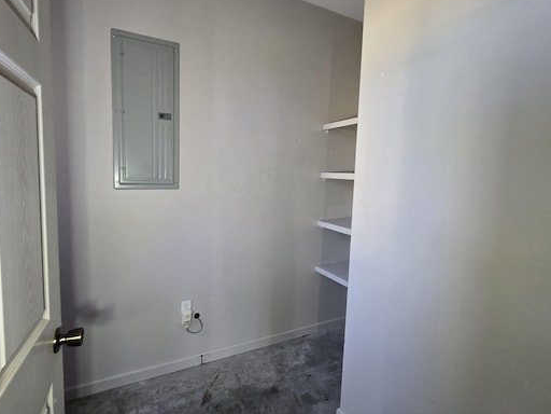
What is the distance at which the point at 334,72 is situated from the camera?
2.20 m

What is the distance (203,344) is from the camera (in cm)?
194

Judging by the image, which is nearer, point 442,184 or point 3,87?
point 3,87

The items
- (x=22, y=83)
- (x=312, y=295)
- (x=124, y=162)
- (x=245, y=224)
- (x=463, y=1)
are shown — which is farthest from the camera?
(x=312, y=295)

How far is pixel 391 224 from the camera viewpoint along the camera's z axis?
124 cm

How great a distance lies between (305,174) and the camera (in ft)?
7.15

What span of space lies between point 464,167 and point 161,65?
5.12ft

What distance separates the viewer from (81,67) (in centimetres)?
138

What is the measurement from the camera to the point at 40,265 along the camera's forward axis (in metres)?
0.64

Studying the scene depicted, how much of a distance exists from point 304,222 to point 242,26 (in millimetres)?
1430

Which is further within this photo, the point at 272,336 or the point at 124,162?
the point at 272,336

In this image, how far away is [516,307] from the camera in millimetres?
869

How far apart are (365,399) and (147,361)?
4.23 ft

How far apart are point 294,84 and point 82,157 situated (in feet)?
4.76

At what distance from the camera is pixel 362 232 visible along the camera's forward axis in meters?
1.38

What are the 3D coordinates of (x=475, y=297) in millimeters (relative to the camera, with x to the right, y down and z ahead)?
(643, 289, 967)

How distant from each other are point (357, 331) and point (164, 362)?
125 centimetres

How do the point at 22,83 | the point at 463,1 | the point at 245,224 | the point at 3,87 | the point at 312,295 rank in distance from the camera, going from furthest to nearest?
1. the point at 312,295
2. the point at 245,224
3. the point at 463,1
4. the point at 22,83
5. the point at 3,87

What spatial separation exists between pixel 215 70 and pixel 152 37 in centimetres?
39

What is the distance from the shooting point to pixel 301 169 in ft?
7.10

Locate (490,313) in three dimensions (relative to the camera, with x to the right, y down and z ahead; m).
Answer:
(0.66, 0.33, 0.93)

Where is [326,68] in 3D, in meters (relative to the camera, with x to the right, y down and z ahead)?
(0.38, -1.06, 2.16)

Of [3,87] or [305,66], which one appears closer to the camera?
[3,87]
